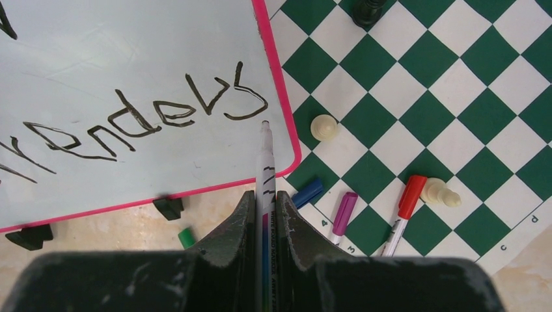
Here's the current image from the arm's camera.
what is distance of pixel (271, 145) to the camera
Pixel (271, 145) sits about 16.0 centimeters away.
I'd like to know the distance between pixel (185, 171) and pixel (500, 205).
Roughly 28.5 centimeters.
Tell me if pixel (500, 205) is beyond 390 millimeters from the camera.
no
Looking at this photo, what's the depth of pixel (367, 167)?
Pixel (367, 167) sits about 26.3 centimeters away.
